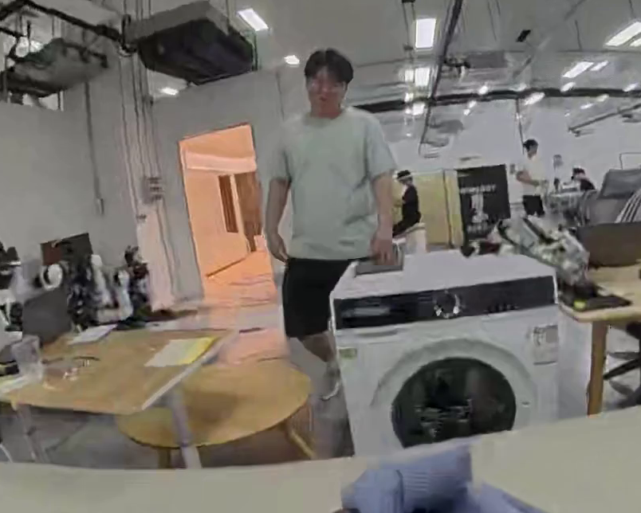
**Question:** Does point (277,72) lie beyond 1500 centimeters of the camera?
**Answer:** Nope

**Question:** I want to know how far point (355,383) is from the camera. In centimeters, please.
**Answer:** 114.7 centimeters

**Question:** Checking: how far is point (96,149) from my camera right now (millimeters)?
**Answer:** 5683 millimeters

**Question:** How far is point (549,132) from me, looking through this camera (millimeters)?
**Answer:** 6936 millimeters

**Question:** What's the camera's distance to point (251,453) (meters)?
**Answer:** 1.660 meters

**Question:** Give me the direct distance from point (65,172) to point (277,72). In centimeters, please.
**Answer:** 308.4 centimeters

